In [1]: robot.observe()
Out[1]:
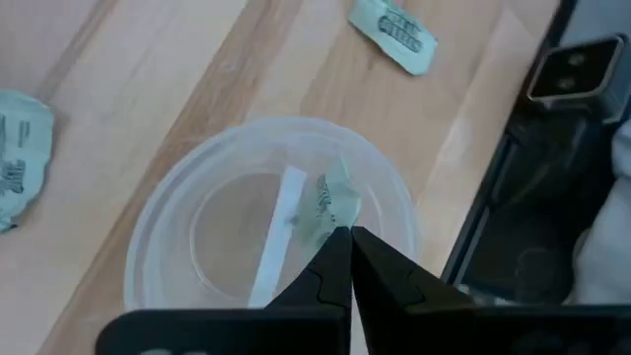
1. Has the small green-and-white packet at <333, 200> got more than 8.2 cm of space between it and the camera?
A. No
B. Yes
B. Yes
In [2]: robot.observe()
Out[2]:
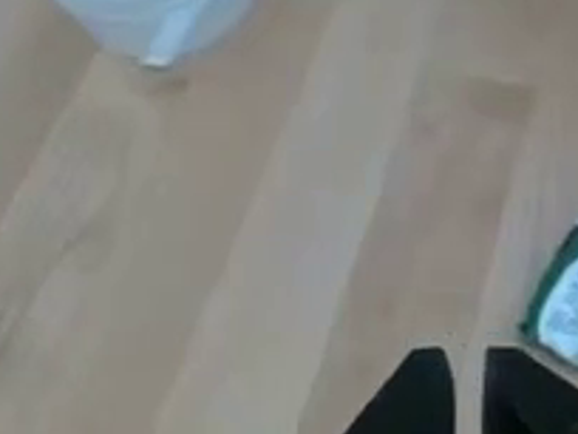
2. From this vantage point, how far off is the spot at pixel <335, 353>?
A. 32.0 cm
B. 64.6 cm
A. 32.0 cm
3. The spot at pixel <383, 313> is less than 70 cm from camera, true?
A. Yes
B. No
A. Yes
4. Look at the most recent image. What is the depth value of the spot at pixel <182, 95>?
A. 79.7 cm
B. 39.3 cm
B. 39.3 cm
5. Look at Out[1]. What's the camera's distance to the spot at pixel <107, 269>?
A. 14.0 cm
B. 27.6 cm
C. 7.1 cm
A. 14.0 cm
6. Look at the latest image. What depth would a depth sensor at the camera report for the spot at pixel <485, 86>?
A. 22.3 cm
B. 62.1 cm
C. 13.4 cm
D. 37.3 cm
D. 37.3 cm
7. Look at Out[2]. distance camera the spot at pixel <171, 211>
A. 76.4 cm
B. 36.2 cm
B. 36.2 cm
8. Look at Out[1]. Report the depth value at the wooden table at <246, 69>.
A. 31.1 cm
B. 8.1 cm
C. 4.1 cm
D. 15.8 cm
D. 15.8 cm
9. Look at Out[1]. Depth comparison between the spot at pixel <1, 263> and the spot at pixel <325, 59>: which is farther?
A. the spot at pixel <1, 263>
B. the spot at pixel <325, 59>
B. the spot at pixel <325, 59>
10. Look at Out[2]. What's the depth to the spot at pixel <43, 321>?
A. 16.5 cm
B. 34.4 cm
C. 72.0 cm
B. 34.4 cm
